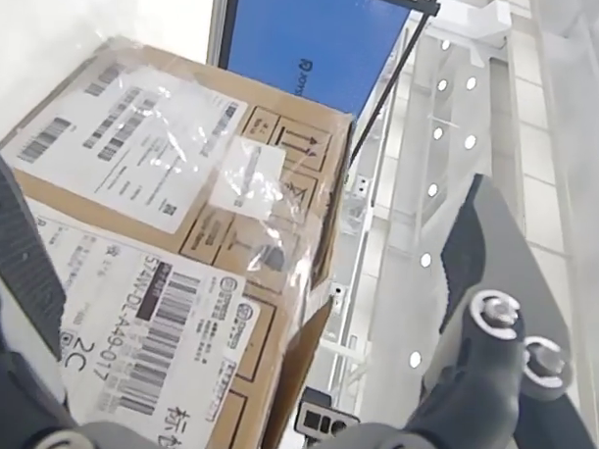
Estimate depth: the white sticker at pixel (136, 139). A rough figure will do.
25 cm.
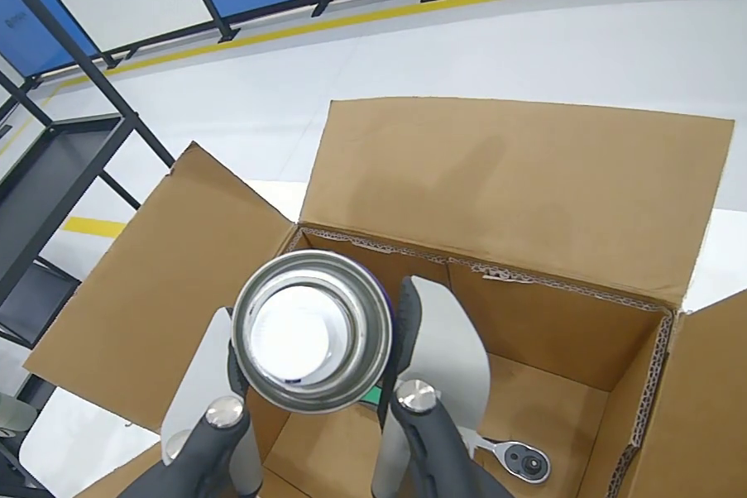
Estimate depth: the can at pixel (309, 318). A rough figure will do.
9 cm.
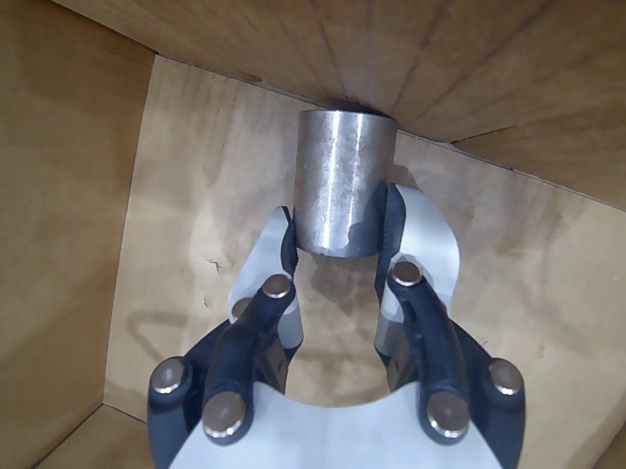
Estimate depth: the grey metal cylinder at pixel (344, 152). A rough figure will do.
11 cm.
